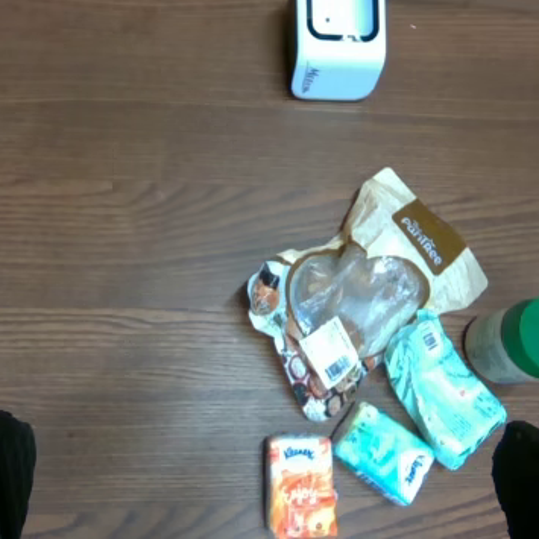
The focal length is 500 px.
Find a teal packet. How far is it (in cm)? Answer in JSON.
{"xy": [456, 410], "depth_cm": 42.1}
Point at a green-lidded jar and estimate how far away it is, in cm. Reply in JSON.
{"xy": [529, 343], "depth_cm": 38.6}
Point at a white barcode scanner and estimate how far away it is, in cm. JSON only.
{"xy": [337, 22], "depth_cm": 47.1}
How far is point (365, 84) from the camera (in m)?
0.506
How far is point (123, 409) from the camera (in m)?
0.408
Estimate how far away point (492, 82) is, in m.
0.568
